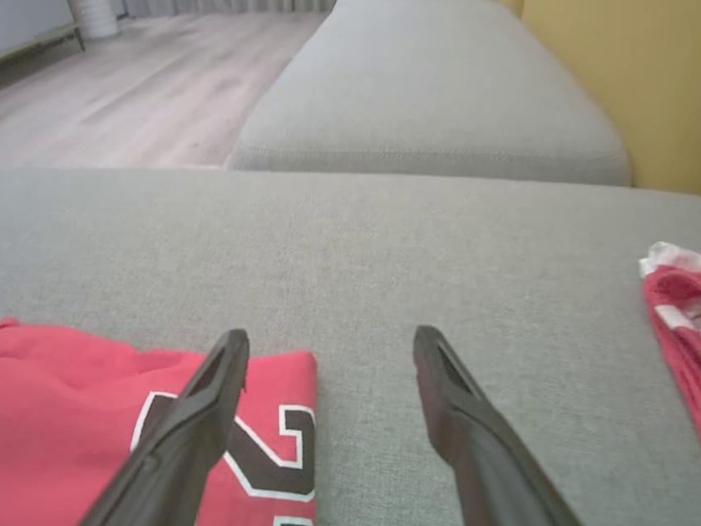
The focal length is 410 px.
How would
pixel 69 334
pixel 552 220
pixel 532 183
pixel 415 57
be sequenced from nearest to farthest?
pixel 69 334, pixel 552 220, pixel 532 183, pixel 415 57

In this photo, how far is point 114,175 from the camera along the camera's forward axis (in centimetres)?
42.4

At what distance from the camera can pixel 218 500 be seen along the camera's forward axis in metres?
0.138

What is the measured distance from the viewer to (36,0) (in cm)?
218.3

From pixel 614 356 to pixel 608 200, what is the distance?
0.198m

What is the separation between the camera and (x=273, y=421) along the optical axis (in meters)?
0.167

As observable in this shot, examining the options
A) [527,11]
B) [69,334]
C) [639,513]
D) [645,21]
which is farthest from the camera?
[527,11]

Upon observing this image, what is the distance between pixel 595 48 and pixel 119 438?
90.7 cm

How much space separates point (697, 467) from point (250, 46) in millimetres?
2759

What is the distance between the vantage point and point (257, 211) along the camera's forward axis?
344 mm

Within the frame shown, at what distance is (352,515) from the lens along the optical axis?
0.164 meters

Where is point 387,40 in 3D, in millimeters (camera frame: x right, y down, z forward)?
(72, -435, 856)

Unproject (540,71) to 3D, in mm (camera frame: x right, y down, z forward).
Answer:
(310, -312, 720)

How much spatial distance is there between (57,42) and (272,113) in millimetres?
3070

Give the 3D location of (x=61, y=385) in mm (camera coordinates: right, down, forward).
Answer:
(-130, 55, 171)

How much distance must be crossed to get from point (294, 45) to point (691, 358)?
2599 mm

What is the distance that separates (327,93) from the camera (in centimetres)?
64.3

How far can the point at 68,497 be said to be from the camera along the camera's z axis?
0.144 m

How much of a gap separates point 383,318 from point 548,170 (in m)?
0.396

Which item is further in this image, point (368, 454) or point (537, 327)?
point (537, 327)

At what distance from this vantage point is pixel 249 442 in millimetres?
157

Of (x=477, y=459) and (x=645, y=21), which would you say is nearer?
(x=477, y=459)

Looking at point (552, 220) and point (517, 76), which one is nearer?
point (552, 220)
